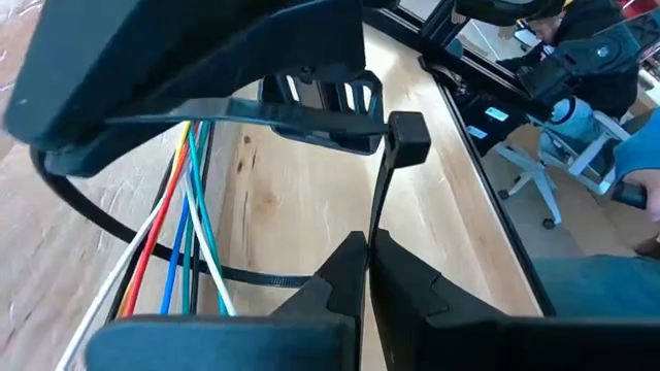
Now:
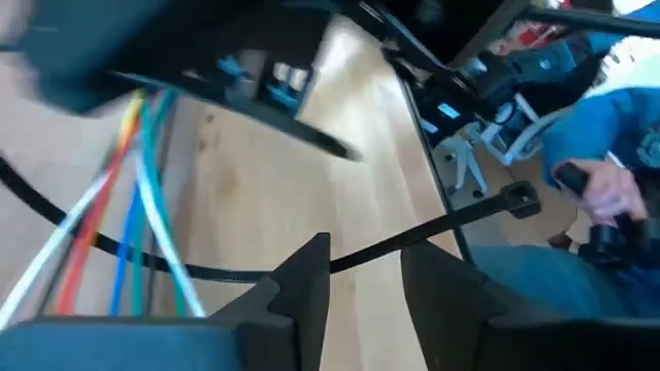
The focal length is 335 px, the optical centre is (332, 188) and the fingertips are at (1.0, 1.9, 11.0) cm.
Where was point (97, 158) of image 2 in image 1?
[155, 180]
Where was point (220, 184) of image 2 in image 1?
[256, 201]
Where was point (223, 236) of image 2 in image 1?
[260, 249]
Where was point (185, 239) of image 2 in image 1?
[225, 252]
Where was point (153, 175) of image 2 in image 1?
[199, 193]
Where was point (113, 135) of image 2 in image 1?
[170, 160]
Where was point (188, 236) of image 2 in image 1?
[227, 250]
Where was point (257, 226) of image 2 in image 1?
[293, 239]
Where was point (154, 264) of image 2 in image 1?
[198, 268]
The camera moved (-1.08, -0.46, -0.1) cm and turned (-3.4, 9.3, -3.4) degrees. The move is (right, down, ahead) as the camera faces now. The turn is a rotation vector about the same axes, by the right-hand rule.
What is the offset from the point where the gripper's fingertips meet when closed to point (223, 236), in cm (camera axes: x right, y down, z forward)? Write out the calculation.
Same point in image 1: (260, 249)
Lens distortion: small
With the camera's turn undone = (260, 249) rotated by (3.4, -9.3, 3.4) degrees = (198, 225)
Shift in x = 198 - 223 = -25 px
Pixels from centre = 198 - 332 = -134 px
Depth = (focal length · move right - pixels from centre · move ahead) / shift = (335 · (-1.08) - (-134) · (-0.1)) / (-25) = (-361.8 - 13.4) / (-25) = -375.2 / (-25) = 15.0 cm
Right of the camera = (x - centre x) · depth / focal length = (223 - 332) · 15.0 / 335 = -4.9 cm
Down from the camera = (y - centre y) · depth / focal length = (236 - 188) · 15.0 / 335 = 2.1 cm
Offset = (right, down, depth) - fingertips = (-4.9, 2.1, 15.0) - (1.0, 1.9, 11.0) = (-5.9, 0.2, 4.0) cm
Between the fingers? no
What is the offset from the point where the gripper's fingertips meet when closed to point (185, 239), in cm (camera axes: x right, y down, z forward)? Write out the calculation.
Same point in image 1: (225, 252)
Lens distortion: small
With the camera's turn undone = (225, 252) rotated by (3.4, -9.3, 3.4) degrees = (159, 227)
Shift in x = 159 - 185 = -26 px
Pixels from centre = 159 - 332 = -173 px
Depth = (focal length · move right - pixels from centre · move ahead) / shift = (335 · (-1.08) - (-173) · (-0.1)) / (-26) = (-361.8 - 17.3) / (-26) = -379.1 / (-26) = 14.6 cm
Right of the camera = (x - centre x) · depth / focal length = (185 - 332) · 14.6 / 335 = -6.4 cm
Down from the camera = (y - centre y) · depth / focal length = (239 - 188) · 14.6 / 335 = 2.2 cm
Offset = (right, down, depth) - fingertips = (-6.4, 2.2, 14.6) - (1.0, 1.9, 11.0) = (-7.4, 0.3, 3.6) cm
Between the fingers? no
